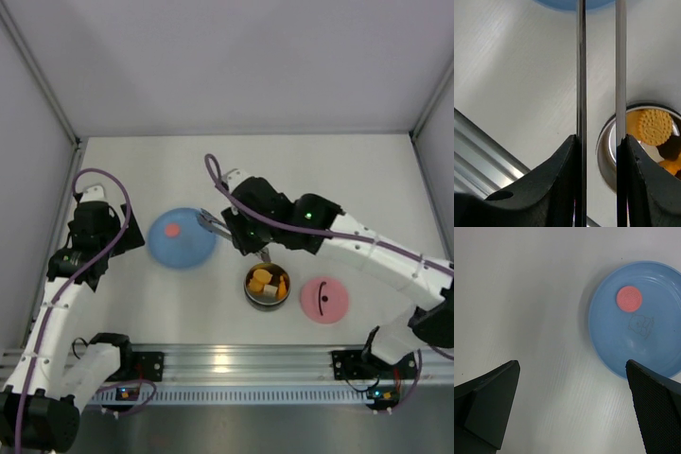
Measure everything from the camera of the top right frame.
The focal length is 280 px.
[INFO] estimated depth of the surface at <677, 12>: 33.3 cm
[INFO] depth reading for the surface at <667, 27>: 34.0 cm
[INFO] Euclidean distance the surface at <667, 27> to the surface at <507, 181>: 31.1 cm
